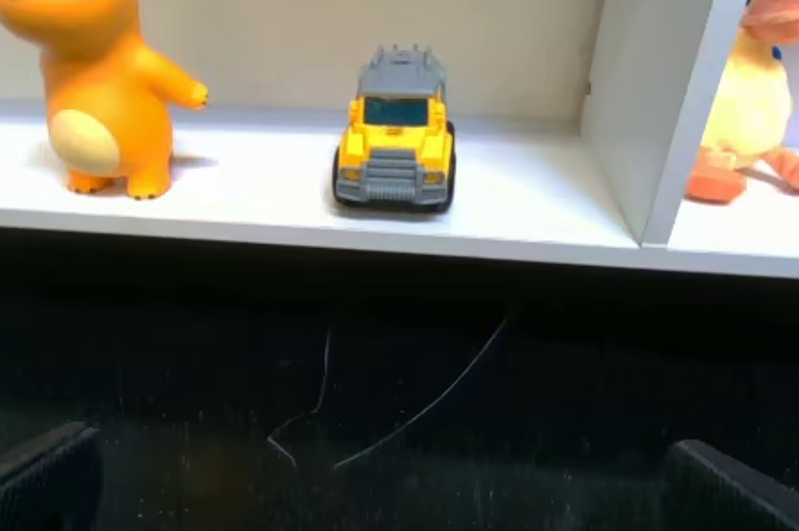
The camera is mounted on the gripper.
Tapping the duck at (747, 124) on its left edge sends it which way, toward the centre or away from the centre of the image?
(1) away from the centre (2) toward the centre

(1) away from the centre

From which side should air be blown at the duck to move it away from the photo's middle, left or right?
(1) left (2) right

(1) left

